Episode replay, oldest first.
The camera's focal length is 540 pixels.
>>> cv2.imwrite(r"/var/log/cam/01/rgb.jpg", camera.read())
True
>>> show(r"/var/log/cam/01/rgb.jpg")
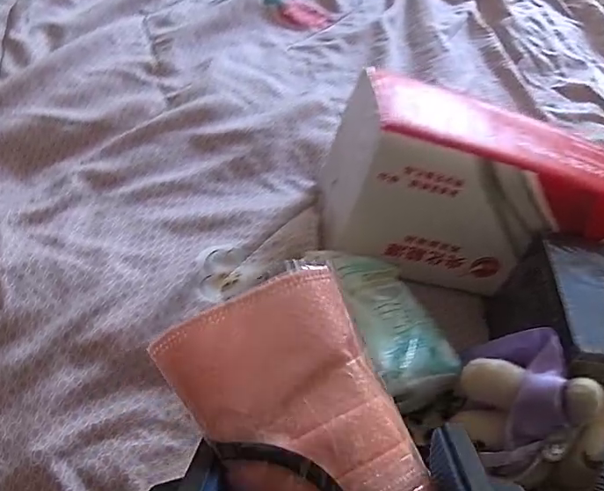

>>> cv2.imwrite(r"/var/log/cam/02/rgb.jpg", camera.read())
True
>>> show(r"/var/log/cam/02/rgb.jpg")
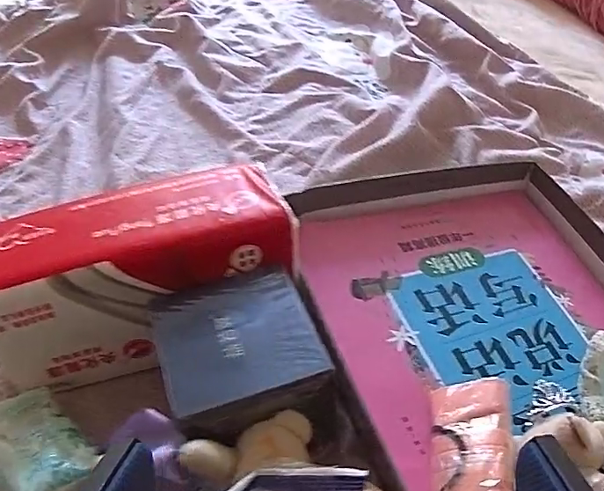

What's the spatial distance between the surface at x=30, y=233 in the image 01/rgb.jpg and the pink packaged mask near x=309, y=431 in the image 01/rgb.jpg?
0.188 metres
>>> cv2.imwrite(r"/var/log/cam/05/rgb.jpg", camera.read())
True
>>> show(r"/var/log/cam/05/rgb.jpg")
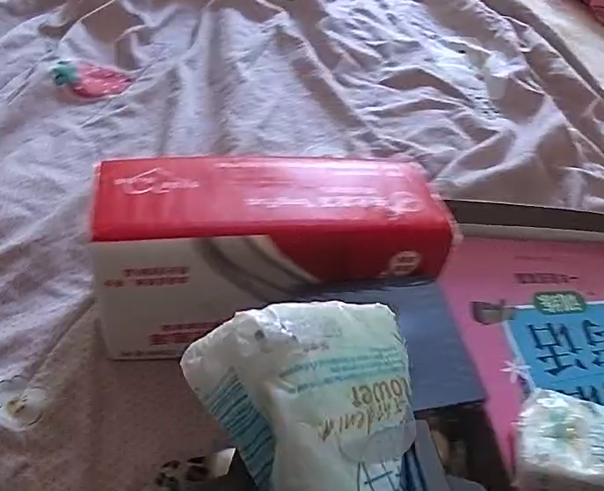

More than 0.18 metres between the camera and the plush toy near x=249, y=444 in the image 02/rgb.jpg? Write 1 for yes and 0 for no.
1
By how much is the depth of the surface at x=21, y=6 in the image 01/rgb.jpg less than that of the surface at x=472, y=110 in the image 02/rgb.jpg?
0.175 metres
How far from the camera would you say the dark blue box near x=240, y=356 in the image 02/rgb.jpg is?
0.244 metres
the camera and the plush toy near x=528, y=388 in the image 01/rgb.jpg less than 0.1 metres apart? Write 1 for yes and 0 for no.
0
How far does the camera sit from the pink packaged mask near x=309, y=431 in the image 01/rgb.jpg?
0.101 metres
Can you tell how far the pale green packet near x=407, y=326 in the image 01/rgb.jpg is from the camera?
0.219 metres
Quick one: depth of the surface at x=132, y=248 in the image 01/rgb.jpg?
0.243 metres
